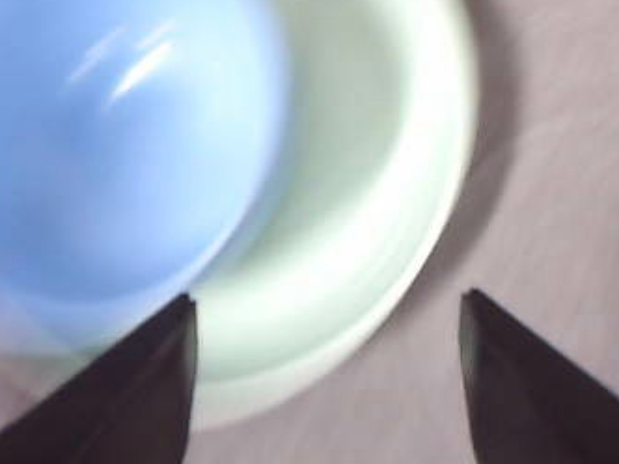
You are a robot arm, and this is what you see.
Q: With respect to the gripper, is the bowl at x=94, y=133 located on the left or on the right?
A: Left.
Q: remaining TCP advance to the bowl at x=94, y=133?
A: The bowl at x=94, y=133: 188 mm.
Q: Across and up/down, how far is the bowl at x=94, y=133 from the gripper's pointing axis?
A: The gripper should go 87 mm left and 47 mm down.
